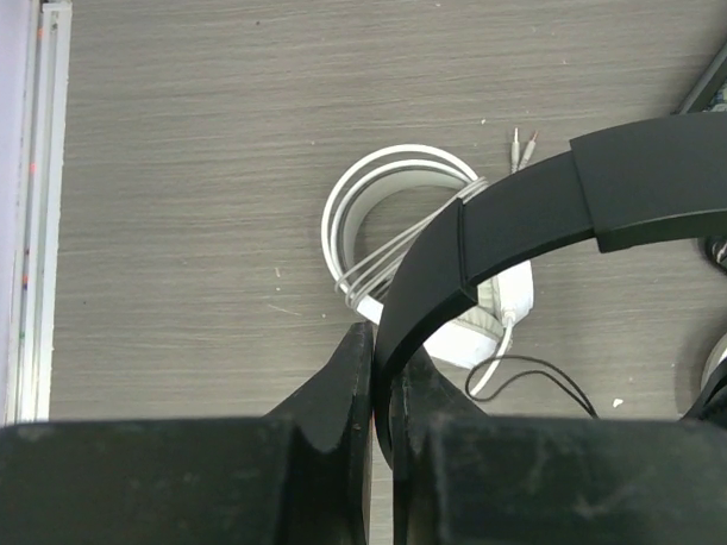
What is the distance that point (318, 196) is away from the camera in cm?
55.5

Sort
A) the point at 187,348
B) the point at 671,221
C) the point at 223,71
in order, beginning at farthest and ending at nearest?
the point at 223,71, the point at 187,348, the point at 671,221

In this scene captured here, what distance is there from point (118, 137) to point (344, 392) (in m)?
0.59

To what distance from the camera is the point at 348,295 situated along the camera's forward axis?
1.592 ft

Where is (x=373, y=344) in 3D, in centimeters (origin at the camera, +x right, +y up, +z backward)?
(0.3, -1.8, -12.7)

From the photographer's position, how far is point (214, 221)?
56.2cm

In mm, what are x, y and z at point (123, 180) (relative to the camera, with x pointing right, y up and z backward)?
(-264, 101, -578)

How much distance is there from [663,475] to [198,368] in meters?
0.55

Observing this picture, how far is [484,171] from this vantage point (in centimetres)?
54.2

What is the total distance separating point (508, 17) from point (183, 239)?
0.43 meters

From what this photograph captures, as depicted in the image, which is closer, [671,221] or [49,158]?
[671,221]

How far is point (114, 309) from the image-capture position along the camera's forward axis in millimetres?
559

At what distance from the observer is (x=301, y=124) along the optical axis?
0.57 m

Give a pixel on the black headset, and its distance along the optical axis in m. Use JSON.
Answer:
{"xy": [718, 179], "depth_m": 0.070}

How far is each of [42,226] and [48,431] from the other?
0.65m

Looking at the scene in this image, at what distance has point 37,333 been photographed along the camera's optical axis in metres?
0.57

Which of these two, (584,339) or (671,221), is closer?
(671,221)

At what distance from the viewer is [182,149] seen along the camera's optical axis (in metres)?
0.58
